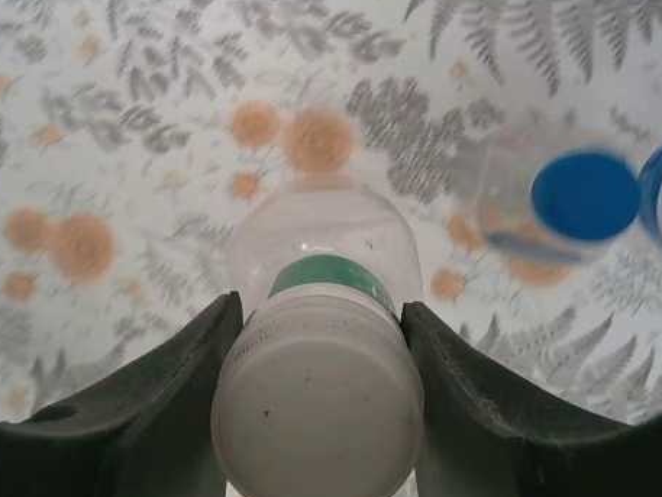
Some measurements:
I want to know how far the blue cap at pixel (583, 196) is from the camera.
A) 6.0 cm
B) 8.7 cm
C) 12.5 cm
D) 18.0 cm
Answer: D
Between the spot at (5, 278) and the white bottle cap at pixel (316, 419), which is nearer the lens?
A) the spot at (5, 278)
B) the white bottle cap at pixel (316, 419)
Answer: B
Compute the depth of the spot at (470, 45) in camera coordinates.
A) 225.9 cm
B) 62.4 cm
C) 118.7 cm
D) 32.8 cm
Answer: D
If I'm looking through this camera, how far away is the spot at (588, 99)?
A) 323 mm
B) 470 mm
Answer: A
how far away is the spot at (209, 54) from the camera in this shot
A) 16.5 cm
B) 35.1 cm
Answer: B
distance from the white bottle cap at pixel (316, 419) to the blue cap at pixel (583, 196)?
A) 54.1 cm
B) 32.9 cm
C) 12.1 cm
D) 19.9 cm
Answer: C
